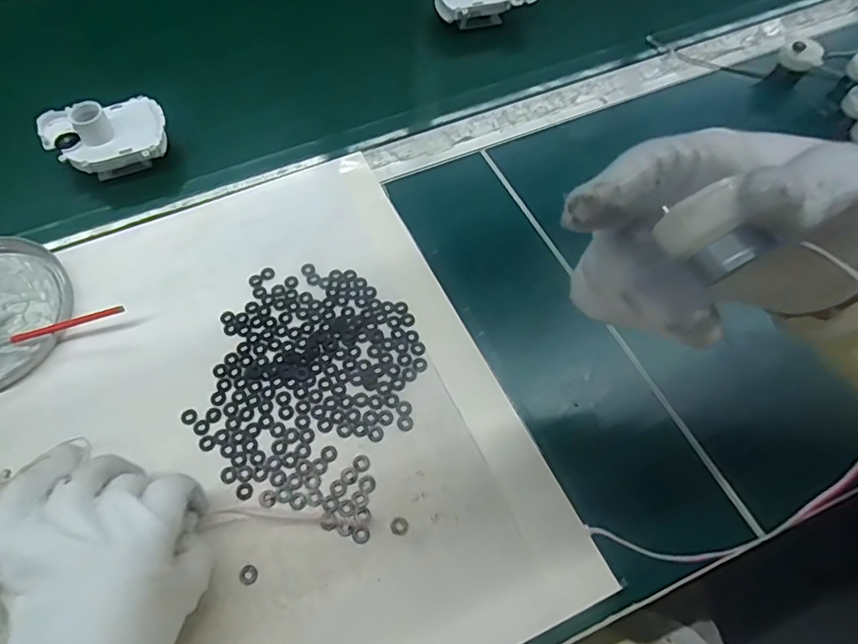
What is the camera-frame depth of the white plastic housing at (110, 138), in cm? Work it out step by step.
Edge pixels: (45, 149), (165, 115)
True span parallel to the image plane ≈ 10.9 cm
Span in pixels = √((165 − 45)² + (149 − 115)²) = 125 px
Focal length ≈ 540 px
Depth = focal length × true span / span in pixels = 540 × 10.9 / 125 = 47.1 cm
